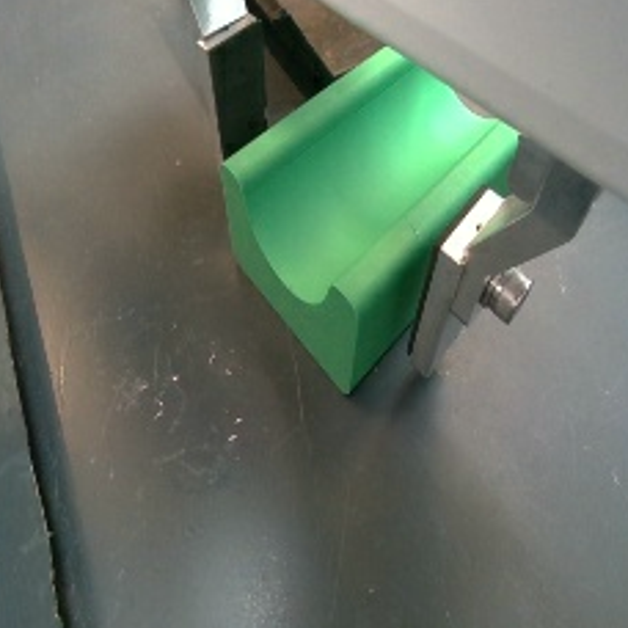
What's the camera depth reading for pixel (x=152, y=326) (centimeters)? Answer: 14.6
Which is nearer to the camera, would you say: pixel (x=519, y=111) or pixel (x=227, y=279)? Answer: pixel (x=519, y=111)
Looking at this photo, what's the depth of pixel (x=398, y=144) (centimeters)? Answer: 15.6
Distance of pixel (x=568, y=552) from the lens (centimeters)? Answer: 11.6
